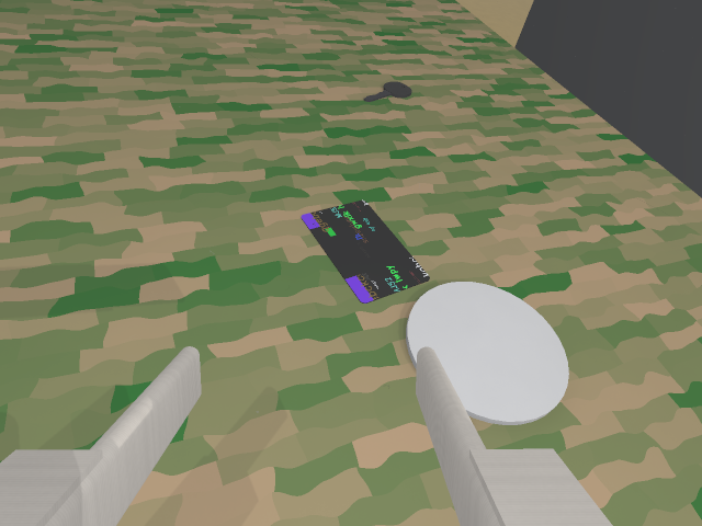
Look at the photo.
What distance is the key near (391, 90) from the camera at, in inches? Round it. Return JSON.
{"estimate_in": 19}
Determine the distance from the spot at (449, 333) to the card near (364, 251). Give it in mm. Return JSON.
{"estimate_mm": 80}
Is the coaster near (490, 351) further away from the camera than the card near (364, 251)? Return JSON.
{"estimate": false}
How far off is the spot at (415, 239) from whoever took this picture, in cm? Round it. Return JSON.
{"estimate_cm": 34}
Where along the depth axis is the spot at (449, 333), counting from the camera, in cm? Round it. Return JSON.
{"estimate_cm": 28}
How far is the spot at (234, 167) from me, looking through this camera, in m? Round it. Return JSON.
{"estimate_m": 0.37}
